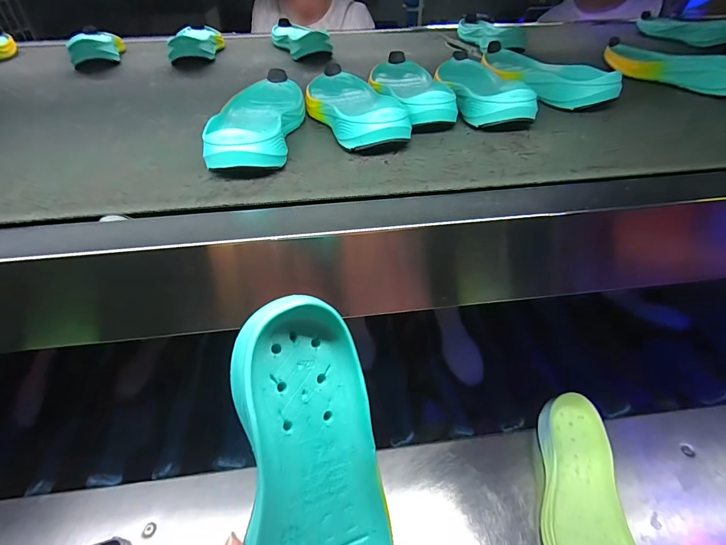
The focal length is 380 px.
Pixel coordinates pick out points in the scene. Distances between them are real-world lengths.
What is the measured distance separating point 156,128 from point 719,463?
0.91 metres

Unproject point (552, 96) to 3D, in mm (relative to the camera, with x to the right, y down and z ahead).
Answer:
(237, -220, 469)

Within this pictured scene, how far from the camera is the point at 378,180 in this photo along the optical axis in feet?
1.12

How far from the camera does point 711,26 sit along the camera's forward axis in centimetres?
70.6

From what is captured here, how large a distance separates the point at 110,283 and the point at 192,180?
322 mm

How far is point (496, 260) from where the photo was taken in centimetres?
71.2

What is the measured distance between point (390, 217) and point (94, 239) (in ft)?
0.71

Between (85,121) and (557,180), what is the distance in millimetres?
552

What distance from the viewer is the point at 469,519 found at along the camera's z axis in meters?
0.50

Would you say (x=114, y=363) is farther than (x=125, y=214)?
Yes

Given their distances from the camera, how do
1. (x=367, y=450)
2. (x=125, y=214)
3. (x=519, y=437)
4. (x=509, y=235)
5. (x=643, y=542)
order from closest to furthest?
(x=367, y=450), (x=125, y=214), (x=643, y=542), (x=519, y=437), (x=509, y=235)

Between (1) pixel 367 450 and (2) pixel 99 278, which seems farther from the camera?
(2) pixel 99 278

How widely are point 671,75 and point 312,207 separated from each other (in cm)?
58.2

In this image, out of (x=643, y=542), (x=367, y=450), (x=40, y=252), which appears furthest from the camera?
(x=643, y=542)

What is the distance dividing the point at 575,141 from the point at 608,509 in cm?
46.7

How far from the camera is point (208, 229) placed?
282 millimetres

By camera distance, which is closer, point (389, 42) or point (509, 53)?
point (509, 53)

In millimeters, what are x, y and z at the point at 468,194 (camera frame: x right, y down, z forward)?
(87, -64, 309)

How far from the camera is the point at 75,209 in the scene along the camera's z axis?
12.54 inches

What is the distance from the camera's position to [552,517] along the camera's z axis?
0.49m

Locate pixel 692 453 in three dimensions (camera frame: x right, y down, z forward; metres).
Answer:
(0.496, 0.272, 0.564)

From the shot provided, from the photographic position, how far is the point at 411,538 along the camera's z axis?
1.621ft

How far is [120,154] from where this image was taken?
39.8 centimetres
